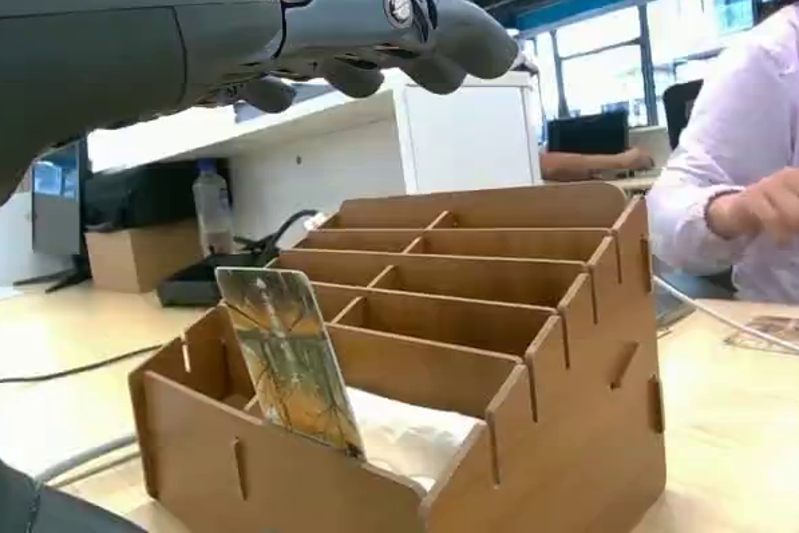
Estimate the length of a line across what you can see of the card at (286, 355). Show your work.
Actual span ≈ 5.9 cm
Endpoints: (257, 267), (315, 440)
Span in the image = sqrt((315 - 257)^2 + (440 - 267)^2) = 182 px
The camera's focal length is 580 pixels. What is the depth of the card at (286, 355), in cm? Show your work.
Distance = focal length * actual span / span in the image = 580 * 5.9 / 182 = 18.8 cm
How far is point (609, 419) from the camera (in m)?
0.20
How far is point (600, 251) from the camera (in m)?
0.20
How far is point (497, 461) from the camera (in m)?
0.16
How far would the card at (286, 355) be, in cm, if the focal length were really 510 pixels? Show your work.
Distance = focal length * actual span / span in the image = 510 * 5.9 / 182 = 16.5 cm
